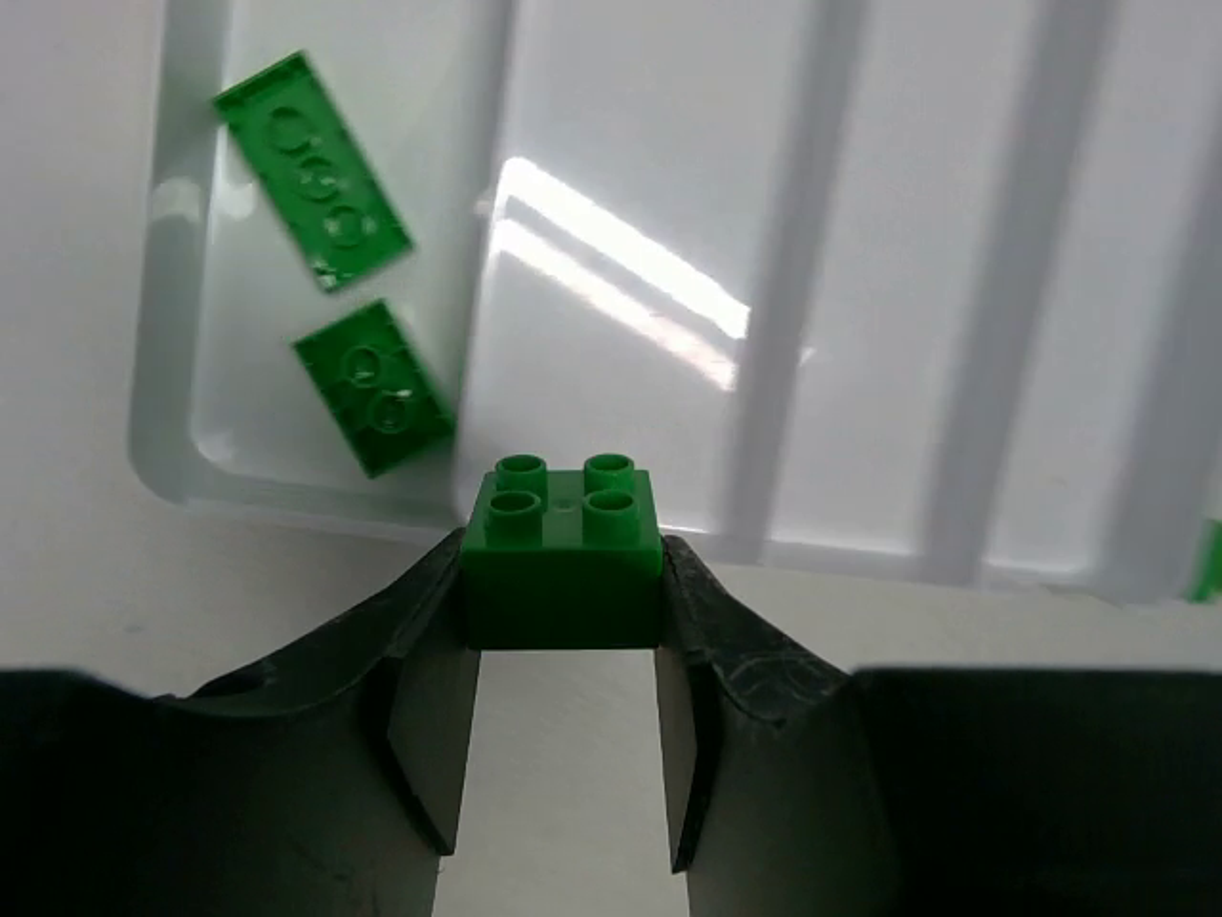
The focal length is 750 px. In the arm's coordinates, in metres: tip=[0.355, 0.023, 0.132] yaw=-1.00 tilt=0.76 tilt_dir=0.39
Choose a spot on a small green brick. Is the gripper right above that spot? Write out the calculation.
Small green brick: pixel (371, 381)
Where the gripper would land: (569, 549)
Error right in the picture: about -0.050 m
Error up in the picture: about 0.031 m
Picture right, in the arm's axes = (cos(yaw), sin(yaw)) = (cos(-1.00), sin(-1.00)) = (0.540, -0.841)
Picture up, in the arm's axes = (-sin(yaw), cos(yaw)) = (0.841, 0.540)
Move = error right * picture right + error up * picture up = -0.050 * (0.540, -0.841) + 0.031 * (0.841, 0.540) = (-0.001, 0.059) m
Goal = tip + move = (0.355, 0.023) + (-0.001, 0.059) = (0.354, 0.082) m
Distance to move = sqrt((-0.001)^2 + 0.059^2) = 0.059 m
Lined up (within 0.02 m)? 0.059 >= 0.02, so no
